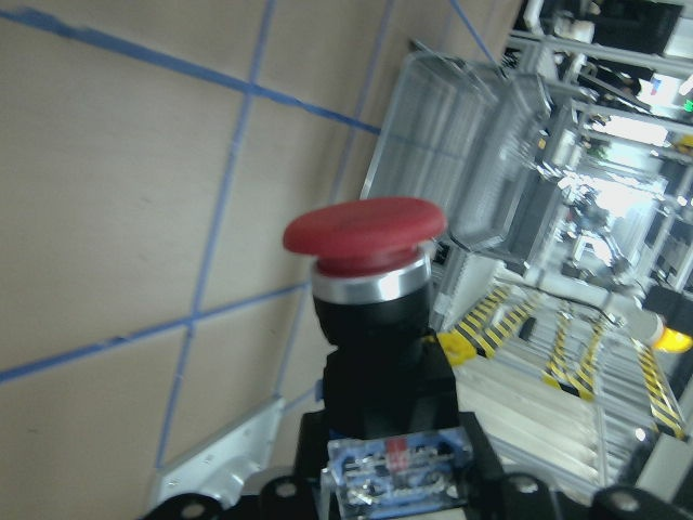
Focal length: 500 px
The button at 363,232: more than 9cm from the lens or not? yes
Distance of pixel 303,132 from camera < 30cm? no
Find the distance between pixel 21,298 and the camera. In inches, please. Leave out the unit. 13.4
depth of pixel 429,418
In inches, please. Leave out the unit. 4.8
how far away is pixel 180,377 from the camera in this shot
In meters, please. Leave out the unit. 0.540
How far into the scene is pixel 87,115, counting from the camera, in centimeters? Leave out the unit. 33.5
